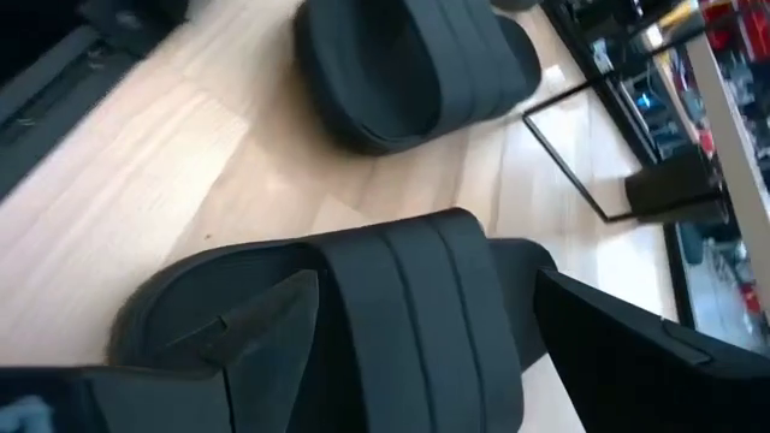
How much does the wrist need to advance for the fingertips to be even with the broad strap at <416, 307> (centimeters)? Roughly 2.5 centimeters.
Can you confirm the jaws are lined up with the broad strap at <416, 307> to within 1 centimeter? No.
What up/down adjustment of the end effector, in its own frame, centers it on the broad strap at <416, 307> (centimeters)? 2.4 centimeters down.
